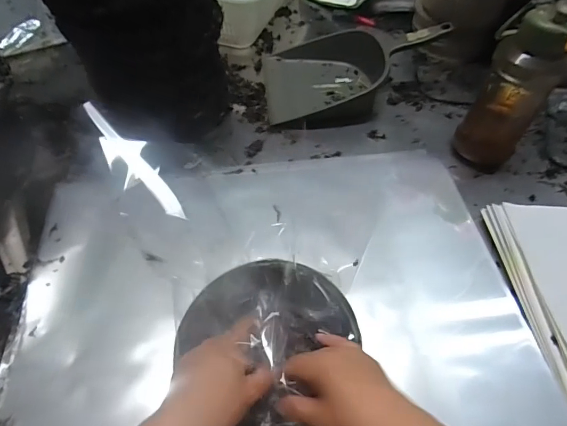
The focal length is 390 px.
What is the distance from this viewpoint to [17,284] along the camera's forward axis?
0.465 m

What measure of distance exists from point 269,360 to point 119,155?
254 millimetres

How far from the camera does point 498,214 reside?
56.0 cm

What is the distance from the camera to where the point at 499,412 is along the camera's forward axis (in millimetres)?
426

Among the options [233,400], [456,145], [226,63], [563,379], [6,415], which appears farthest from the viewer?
[226,63]

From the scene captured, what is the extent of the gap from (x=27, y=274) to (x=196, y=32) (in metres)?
0.389

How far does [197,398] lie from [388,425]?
0.154m

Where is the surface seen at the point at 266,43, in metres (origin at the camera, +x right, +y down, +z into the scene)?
(-0.036, -0.370, 0.863)

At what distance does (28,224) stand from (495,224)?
62.9 cm

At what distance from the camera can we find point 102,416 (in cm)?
39.7

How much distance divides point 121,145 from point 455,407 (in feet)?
1.561

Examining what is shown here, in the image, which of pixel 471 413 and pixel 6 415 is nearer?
pixel 6 415

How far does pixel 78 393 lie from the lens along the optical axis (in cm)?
40.7

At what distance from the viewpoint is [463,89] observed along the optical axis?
0.796 metres

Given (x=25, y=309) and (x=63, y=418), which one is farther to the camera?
(x=25, y=309)

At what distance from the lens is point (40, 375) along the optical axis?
1.358ft

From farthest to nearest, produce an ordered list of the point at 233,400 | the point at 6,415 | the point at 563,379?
the point at 563,379 → the point at 6,415 → the point at 233,400

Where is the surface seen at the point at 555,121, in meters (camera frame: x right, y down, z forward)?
(0.486, -0.164, 0.691)

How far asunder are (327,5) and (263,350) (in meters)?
0.862

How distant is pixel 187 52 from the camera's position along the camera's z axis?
0.566m

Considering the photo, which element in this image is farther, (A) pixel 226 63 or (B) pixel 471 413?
(A) pixel 226 63

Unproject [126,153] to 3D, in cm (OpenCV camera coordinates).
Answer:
(-16.3, -6.1, 40.8)

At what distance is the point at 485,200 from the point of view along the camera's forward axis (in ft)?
1.921
